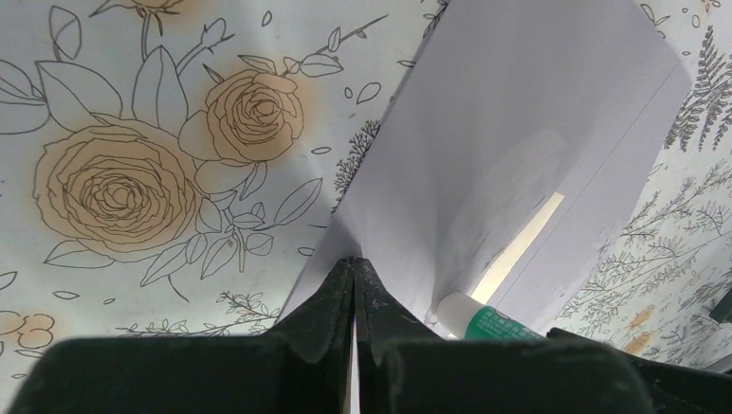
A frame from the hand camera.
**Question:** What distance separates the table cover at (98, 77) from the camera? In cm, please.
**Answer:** 9

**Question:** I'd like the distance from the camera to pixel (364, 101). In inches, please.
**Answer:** 5

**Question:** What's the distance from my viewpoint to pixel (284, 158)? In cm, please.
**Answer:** 12

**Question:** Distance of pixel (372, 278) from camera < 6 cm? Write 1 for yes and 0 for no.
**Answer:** 0

